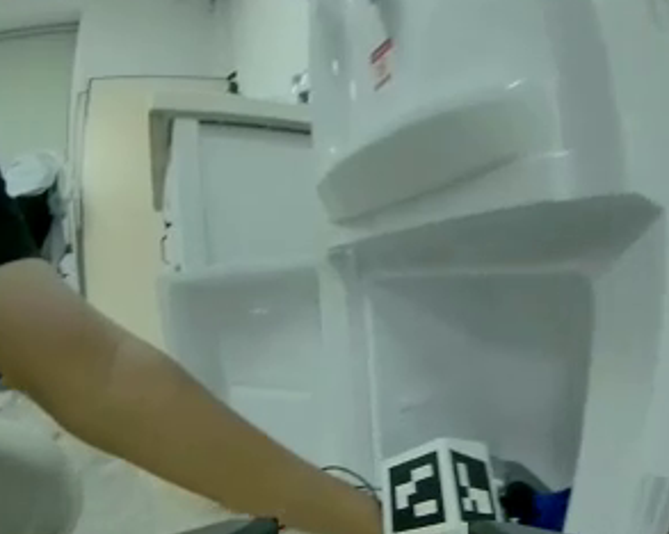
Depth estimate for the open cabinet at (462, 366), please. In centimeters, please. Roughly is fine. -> 39 cm
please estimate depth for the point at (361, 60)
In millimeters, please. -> 337 mm
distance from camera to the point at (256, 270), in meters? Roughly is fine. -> 0.44 m
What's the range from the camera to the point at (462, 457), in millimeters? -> 214 mm
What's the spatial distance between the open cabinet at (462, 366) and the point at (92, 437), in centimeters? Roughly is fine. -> 38 cm
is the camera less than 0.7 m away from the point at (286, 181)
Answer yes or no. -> no
